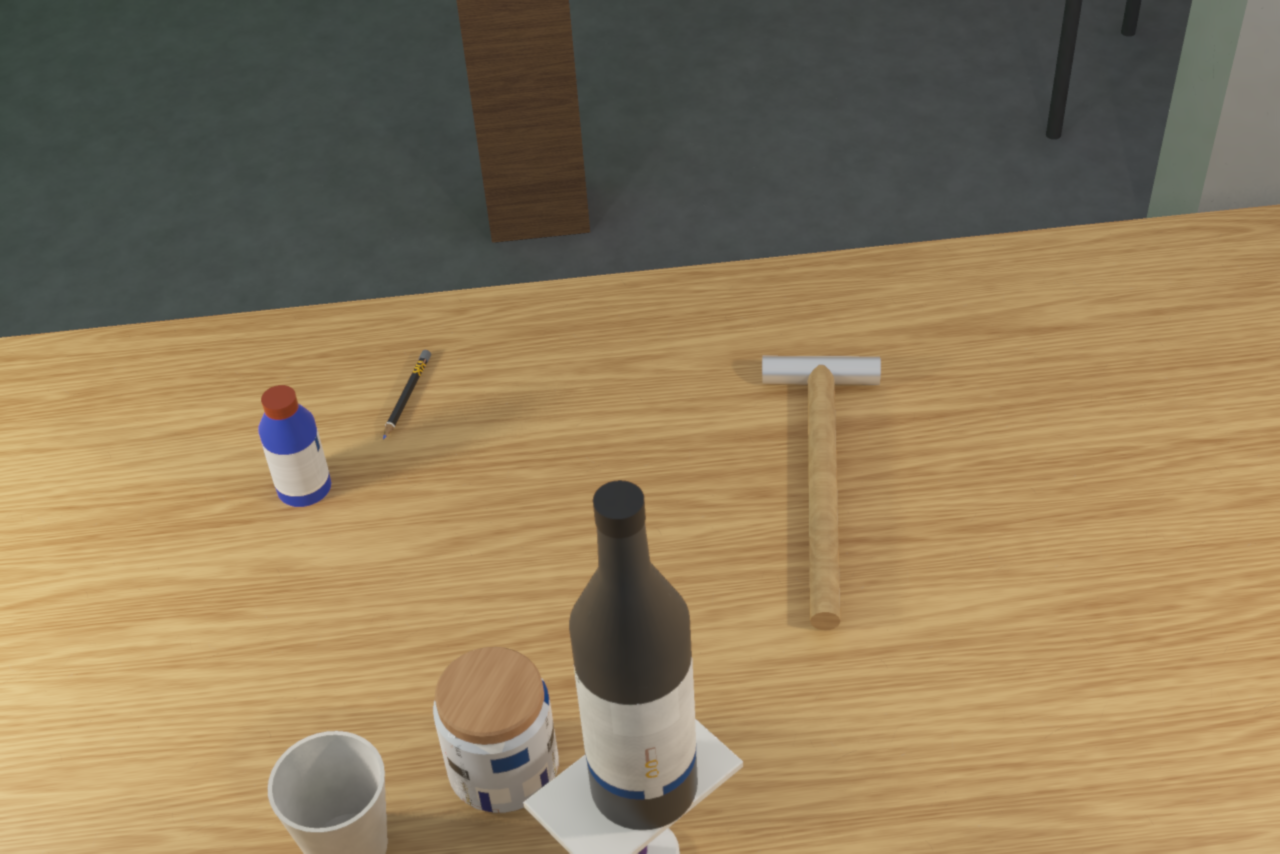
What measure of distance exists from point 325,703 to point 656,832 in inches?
13.62

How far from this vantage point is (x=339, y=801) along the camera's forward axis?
1291 mm

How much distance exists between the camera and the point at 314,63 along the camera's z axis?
3.409 m

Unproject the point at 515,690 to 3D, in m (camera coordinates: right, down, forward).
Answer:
(-0.092, 0.194, 1.248)

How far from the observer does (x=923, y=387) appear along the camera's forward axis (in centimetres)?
159.4

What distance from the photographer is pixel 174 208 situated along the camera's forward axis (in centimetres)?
310.4

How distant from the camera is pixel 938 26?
3389 mm

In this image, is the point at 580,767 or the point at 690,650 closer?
the point at 690,650

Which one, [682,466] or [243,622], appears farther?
[682,466]

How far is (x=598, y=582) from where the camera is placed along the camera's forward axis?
102.0 cm

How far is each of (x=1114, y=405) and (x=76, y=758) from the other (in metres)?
0.957

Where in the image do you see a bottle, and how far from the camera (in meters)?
(293, 448), 1.475 meters

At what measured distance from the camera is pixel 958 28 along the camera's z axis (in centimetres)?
338.0

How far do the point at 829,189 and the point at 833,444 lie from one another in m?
1.596

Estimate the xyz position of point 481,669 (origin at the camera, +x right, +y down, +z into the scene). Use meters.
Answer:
(-0.118, 0.181, 1.263)

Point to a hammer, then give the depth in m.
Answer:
(822, 463), 1.499 m

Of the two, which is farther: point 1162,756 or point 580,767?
point 1162,756

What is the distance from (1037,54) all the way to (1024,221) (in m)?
0.517

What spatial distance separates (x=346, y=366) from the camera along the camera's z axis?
1654 millimetres
